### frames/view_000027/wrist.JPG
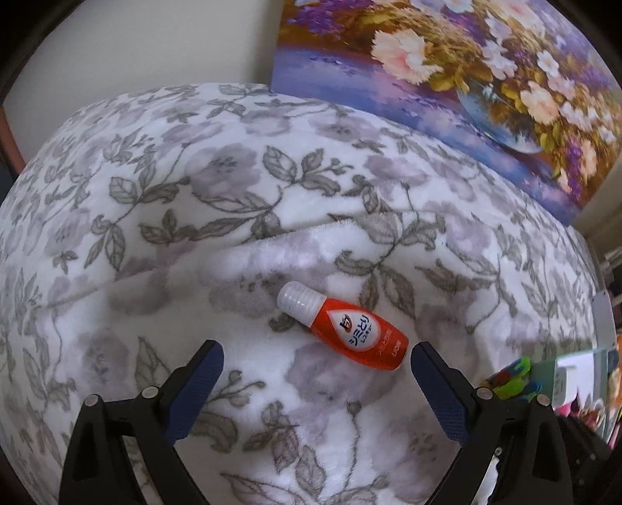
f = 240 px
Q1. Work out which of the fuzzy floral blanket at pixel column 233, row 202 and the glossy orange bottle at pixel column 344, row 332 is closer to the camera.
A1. The glossy orange bottle

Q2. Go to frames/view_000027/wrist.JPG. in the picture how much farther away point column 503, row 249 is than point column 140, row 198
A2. About 1.2 inches

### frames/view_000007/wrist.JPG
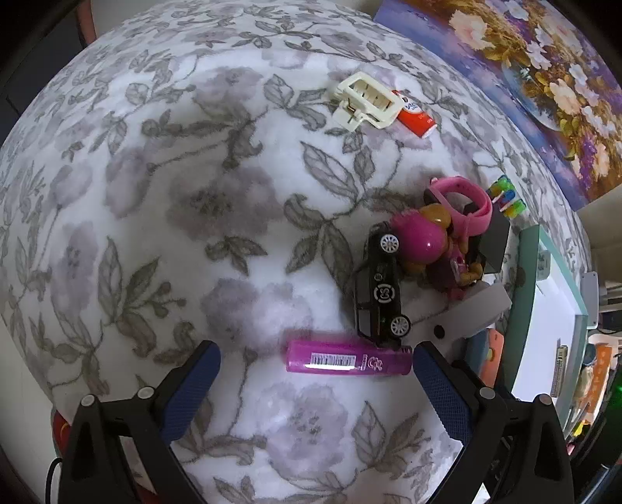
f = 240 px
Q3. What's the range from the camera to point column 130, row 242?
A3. About 4.7 inches

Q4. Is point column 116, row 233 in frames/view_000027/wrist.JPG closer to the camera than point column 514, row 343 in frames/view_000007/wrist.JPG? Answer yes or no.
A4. Yes

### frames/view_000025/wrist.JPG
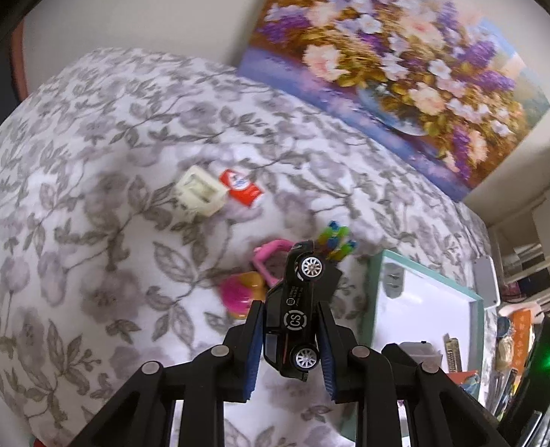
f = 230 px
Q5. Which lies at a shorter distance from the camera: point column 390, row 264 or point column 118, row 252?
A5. Point column 118, row 252

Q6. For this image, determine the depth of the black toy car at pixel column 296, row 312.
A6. About 4.0 inches

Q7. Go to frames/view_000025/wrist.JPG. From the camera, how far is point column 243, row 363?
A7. About 2.7 inches

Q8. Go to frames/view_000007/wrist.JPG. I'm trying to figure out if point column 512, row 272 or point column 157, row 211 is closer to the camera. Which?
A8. Point column 157, row 211

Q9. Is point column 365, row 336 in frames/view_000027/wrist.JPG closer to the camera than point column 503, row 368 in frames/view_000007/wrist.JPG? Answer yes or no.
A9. Yes

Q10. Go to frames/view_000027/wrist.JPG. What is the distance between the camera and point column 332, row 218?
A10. About 6.4 inches

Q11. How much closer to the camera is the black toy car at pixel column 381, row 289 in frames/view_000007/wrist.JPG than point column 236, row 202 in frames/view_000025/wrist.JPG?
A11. 5.6 inches

